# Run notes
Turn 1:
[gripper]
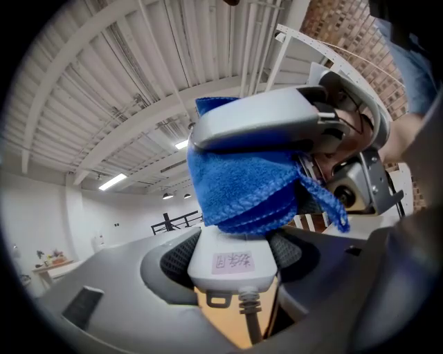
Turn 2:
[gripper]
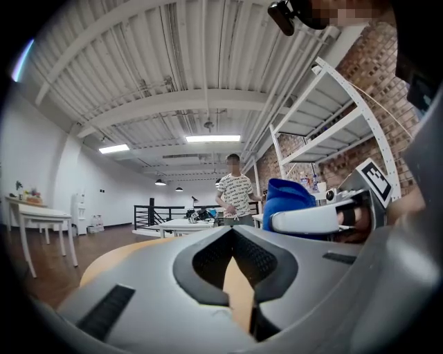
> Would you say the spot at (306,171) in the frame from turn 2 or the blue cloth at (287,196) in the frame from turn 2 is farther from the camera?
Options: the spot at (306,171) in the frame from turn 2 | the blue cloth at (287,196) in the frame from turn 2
the spot at (306,171) in the frame from turn 2
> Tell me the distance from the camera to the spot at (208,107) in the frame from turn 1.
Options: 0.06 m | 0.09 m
0.09 m
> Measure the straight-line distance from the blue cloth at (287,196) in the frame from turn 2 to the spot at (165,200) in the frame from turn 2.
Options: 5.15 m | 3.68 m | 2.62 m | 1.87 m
5.15 m
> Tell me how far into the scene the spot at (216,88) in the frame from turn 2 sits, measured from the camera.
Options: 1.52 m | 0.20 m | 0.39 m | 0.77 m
1.52 m
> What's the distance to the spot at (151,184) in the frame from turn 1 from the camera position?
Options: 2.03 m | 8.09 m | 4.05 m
4.05 m
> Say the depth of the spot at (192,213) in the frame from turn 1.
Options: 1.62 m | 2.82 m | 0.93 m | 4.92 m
2.82 m
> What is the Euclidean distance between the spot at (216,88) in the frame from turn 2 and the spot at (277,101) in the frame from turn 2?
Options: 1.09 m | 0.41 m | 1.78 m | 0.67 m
1.09 m
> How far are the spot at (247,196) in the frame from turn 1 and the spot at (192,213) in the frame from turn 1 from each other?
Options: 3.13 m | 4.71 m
3.13 m
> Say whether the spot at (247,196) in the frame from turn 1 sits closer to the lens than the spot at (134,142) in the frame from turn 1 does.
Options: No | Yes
Yes
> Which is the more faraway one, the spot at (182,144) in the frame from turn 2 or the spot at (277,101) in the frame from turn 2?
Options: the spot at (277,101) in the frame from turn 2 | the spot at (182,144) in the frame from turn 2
the spot at (182,144) in the frame from turn 2
